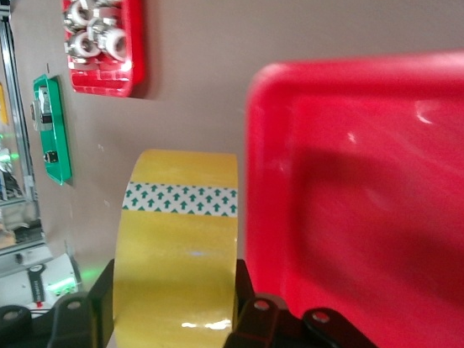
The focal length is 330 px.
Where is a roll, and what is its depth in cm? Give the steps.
Location: (176, 245)
Endpoints: (116, 253), (235, 257)
Span in pixels = √((235 - 116)² + (257 - 253)²) = 119 px
Real span ≈ 4.9 cm
Depth = focal length × real span / span in pixels = 330 × 4.9 / 119 = 13.6 cm
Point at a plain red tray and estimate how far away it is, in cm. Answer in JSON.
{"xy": [358, 140], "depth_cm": 22.2}
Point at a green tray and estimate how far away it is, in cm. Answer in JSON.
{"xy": [59, 176], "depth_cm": 105.3}
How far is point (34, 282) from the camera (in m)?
1.094
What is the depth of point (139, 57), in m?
0.453
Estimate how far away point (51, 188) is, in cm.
132.9
